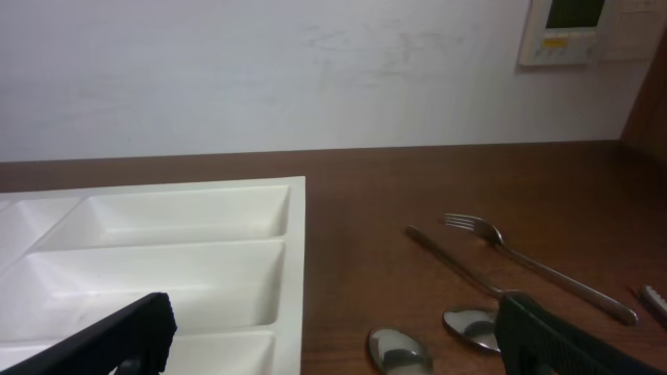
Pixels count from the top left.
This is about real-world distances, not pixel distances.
The spot at (425, 281) and the spot at (235, 315): distance?
about 184 millimetres
What's the camera depth reading for the spot at (194, 98)?
about 580 millimetres
How much distance separates the camera from the spot at (173, 241)?
about 397 millimetres
Need the farther of the spot at (449, 326) and the spot at (64, 181) from the camera.
the spot at (64, 181)
Please tell me the depth of the spot at (168, 218) as seen from the camera.
about 413 millimetres
How far does the spot at (235, 315) lie from the point of view of this shot?
about 304 millimetres
Range to the spot at (425, 281)?
about 332 millimetres
Tell me how far it is between the spot at (64, 181) and the spot at (449, 326).
about 602 millimetres
